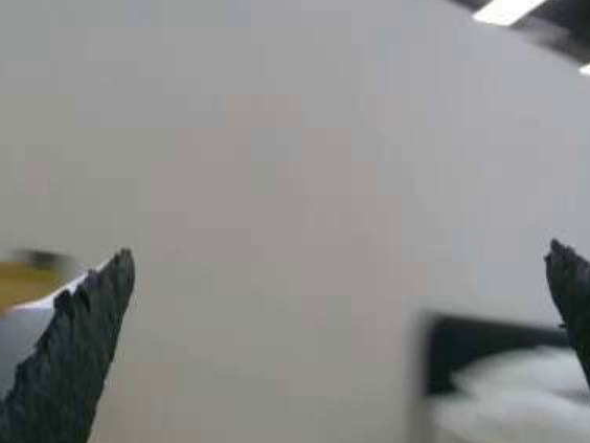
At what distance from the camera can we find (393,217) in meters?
2.437

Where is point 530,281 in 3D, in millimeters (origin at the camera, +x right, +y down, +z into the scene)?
(1329, 253, 2840)

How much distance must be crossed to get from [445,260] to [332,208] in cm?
67.9

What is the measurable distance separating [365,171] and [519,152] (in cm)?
110.3

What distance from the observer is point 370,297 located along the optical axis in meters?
2.322

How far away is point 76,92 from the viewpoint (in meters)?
1.807

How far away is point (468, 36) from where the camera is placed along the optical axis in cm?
283.9

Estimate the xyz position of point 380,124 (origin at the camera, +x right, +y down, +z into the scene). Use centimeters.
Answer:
(40.8, -34.5, 246.4)

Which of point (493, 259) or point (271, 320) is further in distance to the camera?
point (493, 259)

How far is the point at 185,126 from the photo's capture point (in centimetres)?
199.3

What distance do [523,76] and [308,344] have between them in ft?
6.138

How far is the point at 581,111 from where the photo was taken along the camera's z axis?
327.7cm

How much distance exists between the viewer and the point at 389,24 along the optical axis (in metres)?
2.571

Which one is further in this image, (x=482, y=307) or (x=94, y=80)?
(x=482, y=307)

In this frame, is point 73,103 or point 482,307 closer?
point 73,103

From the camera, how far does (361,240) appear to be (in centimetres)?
233.3

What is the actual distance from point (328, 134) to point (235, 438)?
3.477 ft

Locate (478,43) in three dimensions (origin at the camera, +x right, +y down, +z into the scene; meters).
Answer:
(1.022, -0.738, 2.880)

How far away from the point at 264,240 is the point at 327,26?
32.35 inches

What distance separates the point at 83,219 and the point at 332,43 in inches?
48.81

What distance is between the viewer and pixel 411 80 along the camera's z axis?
2595mm
